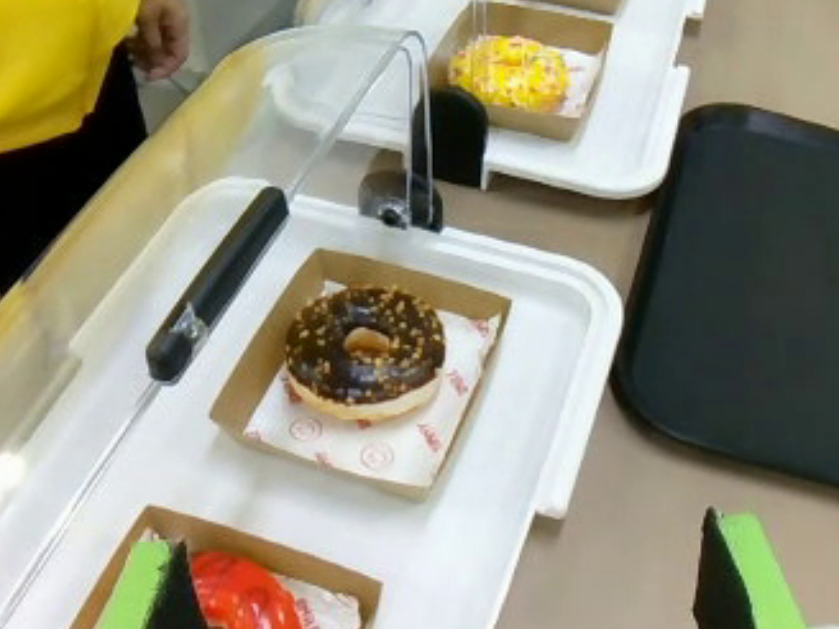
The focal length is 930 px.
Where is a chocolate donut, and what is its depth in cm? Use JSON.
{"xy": [367, 343], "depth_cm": 53.1}
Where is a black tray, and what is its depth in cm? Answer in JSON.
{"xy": [812, 338], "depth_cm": 55.9}
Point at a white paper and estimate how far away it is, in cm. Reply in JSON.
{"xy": [402, 448], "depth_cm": 50.7}
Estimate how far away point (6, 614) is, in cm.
43.2
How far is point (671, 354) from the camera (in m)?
0.553
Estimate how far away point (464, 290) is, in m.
0.558
